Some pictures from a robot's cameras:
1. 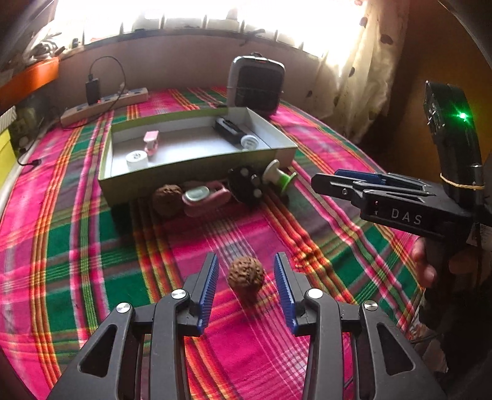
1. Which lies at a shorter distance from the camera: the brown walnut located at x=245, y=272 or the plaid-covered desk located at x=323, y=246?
the brown walnut
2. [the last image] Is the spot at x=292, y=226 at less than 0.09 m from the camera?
no
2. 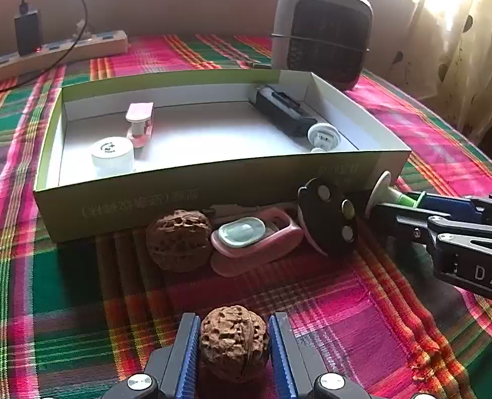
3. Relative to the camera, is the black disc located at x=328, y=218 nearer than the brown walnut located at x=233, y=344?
no
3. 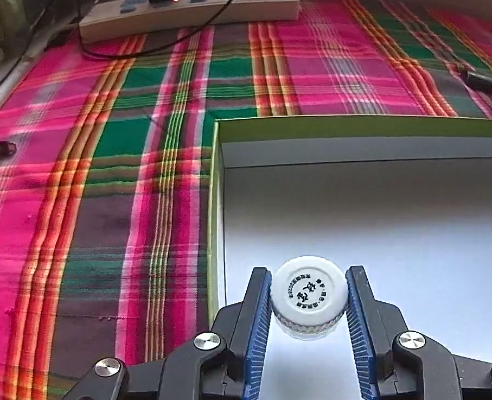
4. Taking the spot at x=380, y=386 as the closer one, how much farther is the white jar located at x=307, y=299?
0.041 m
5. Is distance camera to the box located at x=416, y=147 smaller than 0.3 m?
yes
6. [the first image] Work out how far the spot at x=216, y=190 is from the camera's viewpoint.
0.188 m
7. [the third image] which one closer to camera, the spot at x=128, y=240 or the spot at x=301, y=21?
the spot at x=128, y=240
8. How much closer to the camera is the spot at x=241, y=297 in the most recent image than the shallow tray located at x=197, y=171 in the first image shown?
0.045 m
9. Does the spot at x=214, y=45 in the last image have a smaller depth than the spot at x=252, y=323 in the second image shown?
no
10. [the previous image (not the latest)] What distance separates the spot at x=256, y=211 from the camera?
0.164 m
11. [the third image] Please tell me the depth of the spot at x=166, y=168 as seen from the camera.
0.195 m
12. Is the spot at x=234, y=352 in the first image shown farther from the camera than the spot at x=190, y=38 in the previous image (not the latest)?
no
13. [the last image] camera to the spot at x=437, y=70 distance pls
0.266 m
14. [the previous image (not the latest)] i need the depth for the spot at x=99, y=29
0.486 m
